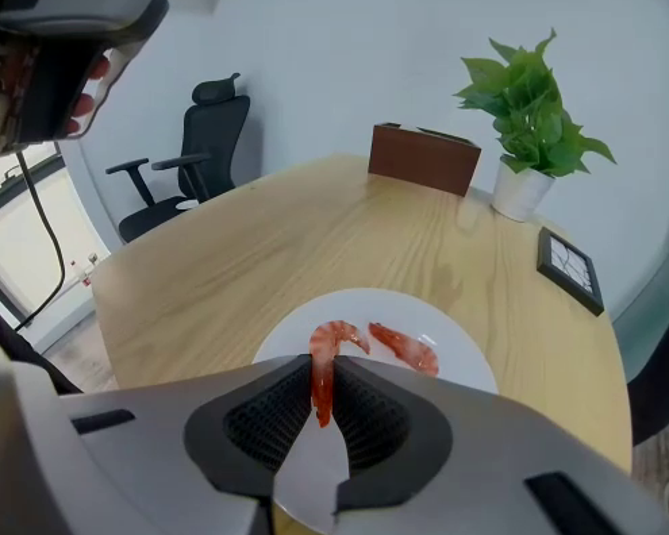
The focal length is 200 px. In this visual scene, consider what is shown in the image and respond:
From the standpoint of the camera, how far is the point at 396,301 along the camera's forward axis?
0.152m

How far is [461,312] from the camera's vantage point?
15.8 centimetres

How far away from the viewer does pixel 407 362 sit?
12.3cm

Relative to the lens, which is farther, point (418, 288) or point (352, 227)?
point (352, 227)

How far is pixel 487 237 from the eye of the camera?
0.815ft

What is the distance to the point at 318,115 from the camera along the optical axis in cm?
78.7

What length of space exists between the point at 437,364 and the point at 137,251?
330mm

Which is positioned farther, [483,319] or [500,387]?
[483,319]

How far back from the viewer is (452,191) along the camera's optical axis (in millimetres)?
343

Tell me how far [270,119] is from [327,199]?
1.014m

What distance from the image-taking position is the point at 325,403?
0.103 meters

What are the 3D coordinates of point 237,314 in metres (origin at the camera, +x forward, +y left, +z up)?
(0.148, 0.076, -0.037)

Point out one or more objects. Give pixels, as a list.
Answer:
- held shrimp [326,373]

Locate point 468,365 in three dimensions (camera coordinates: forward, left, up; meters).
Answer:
(0.117, -0.090, -0.066)

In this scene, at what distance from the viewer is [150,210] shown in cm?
91.4

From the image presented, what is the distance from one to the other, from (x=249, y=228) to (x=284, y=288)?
0.107 m

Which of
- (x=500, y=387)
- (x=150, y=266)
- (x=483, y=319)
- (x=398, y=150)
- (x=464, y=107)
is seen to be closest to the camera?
(x=500, y=387)

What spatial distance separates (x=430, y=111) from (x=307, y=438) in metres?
0.857
